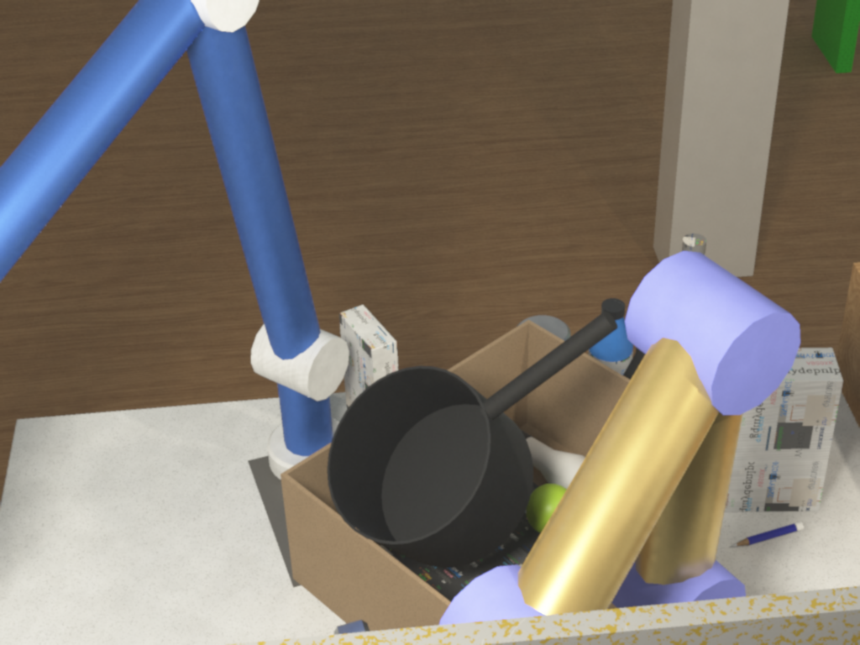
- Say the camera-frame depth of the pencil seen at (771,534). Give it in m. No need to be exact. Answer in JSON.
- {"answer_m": 1.8}
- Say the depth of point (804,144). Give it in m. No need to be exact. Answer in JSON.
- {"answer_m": 4.0}
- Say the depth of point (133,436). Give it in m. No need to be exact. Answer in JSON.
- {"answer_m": 2.0}
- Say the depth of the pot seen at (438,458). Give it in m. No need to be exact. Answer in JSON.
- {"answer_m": 1.7}
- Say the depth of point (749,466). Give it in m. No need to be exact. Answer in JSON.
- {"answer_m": 1.8}
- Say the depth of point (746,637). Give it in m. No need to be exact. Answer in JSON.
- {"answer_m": 1.0}
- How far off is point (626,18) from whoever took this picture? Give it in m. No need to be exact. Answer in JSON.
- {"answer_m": 4.6}
